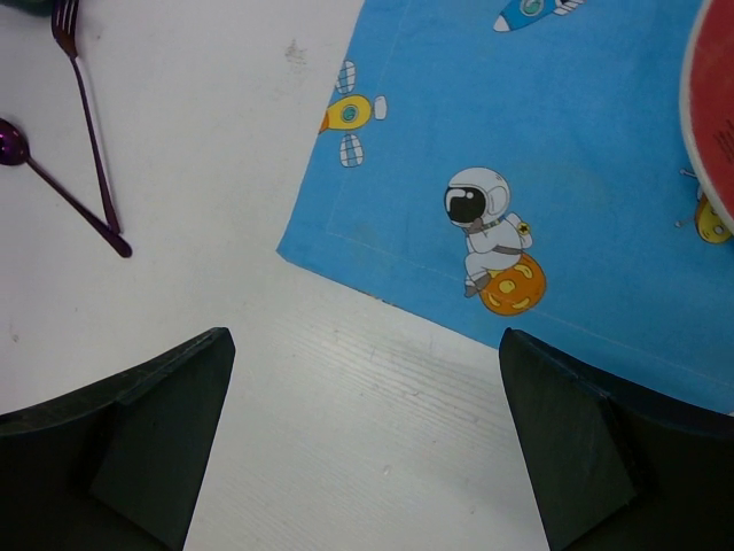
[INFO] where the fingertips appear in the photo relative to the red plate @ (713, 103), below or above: below
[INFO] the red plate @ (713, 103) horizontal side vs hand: right
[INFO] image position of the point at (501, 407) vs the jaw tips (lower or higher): lower
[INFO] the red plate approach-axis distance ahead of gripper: 10.2 centimetres
